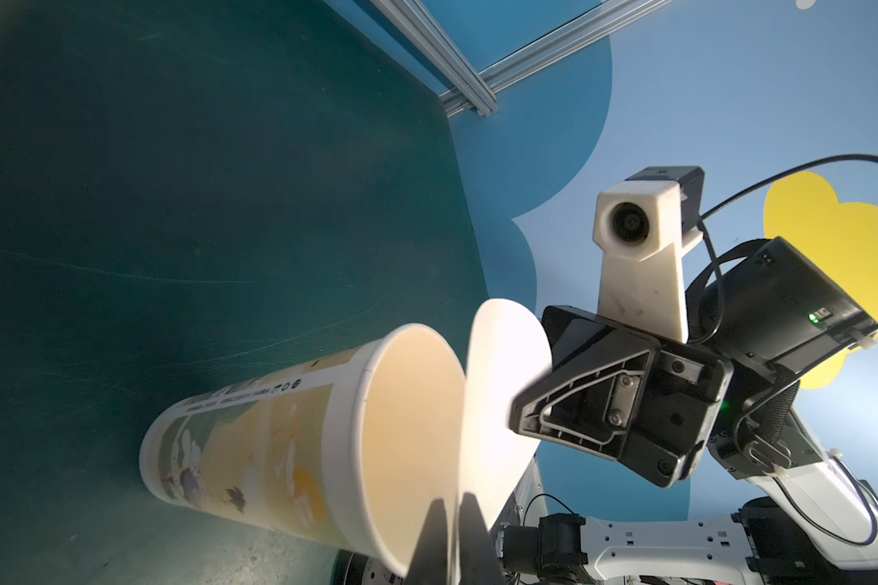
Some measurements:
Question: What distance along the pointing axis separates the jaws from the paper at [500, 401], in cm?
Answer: roughly 4.8 cm

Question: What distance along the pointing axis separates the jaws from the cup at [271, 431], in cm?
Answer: roughly 2.8 cm

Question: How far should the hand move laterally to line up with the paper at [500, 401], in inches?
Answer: 0.7 in right

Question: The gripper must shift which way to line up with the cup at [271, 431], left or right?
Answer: left

